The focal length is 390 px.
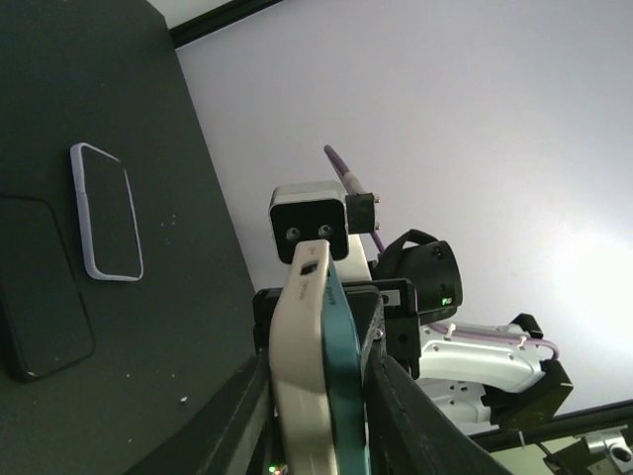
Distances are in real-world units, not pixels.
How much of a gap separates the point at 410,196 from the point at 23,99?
63.4 cm

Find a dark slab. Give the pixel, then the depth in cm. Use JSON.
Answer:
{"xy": [40, 297], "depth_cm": 31.2}

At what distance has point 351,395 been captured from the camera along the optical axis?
86 mm

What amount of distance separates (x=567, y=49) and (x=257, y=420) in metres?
0.909

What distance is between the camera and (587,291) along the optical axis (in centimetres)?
74.0

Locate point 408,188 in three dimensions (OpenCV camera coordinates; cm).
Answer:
(18.5, -10.6, 79.1)

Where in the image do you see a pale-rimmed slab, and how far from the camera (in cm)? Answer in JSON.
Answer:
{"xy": [107, 213], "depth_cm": 42.0}

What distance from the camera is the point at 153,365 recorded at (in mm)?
433

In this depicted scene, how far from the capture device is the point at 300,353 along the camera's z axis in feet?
0.280

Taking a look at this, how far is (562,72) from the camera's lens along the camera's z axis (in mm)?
733

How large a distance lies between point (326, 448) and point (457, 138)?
777mm

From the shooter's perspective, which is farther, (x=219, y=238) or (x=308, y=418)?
(x=219, y=238)

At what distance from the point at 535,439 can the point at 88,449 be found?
0.777 m

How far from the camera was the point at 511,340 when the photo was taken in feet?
1.387

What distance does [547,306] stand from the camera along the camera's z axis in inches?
29.72

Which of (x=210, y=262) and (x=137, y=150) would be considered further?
(x=210, y=262)

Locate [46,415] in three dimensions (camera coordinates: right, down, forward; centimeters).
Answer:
(-21.0, 13.5, 29.9)

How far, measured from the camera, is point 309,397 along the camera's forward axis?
0.084 m
